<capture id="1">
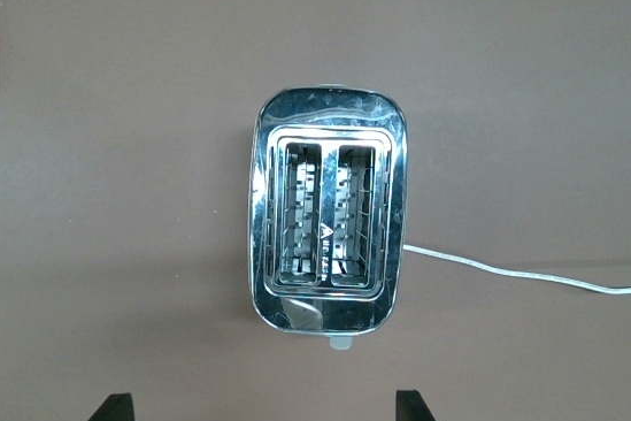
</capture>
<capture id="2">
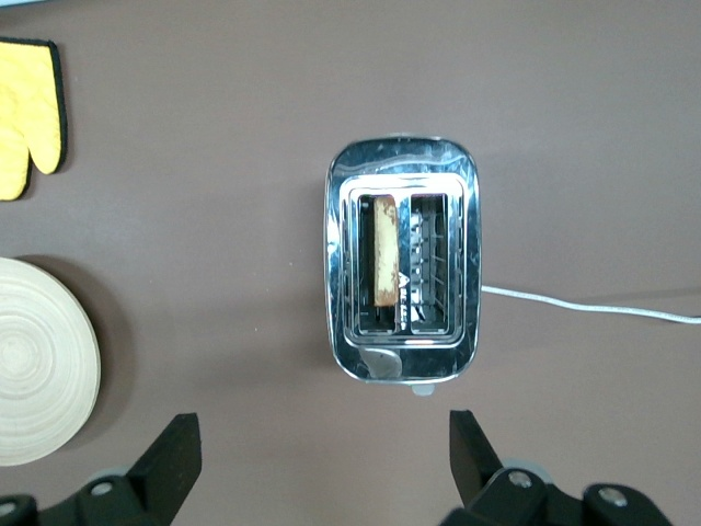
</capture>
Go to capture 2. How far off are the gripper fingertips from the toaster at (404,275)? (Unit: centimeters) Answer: 26.7 cm
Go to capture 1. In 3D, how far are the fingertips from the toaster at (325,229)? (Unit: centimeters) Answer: 28.8 cm
